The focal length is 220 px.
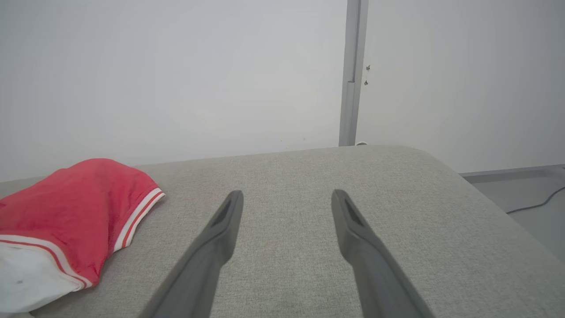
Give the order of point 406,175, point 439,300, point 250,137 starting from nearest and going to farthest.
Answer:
point 439,300 < point 406,175 < point 250,137

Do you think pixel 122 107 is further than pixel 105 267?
Yes

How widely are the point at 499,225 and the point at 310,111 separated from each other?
438 mm

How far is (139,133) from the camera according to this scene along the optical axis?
570mm

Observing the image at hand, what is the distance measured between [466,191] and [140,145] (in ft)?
2.352

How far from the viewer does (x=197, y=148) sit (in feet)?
1.985

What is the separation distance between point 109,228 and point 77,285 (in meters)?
0.064

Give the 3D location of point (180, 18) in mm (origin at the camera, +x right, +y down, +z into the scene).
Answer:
(-221, -303, 467)

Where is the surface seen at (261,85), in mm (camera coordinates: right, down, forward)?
(-50, -181, 548)

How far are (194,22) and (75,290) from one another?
0.507 metres

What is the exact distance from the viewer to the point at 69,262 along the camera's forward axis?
20.9cm

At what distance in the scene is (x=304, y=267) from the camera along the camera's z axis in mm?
221

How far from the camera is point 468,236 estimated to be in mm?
245

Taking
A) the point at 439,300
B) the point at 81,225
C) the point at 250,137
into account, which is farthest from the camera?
the point at 250,137

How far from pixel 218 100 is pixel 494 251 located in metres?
0.568

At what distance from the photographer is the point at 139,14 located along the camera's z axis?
0.456 meters

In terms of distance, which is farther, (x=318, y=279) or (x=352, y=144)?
(x=352, y=144)

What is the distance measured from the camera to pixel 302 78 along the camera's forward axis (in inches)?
21.62

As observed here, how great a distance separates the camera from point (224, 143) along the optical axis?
1.992 ft

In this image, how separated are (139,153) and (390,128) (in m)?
0.724

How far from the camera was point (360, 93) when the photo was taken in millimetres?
600

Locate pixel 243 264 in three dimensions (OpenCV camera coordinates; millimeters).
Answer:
(-40, 112, 227)

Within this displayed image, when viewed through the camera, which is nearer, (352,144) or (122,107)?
(122,107)
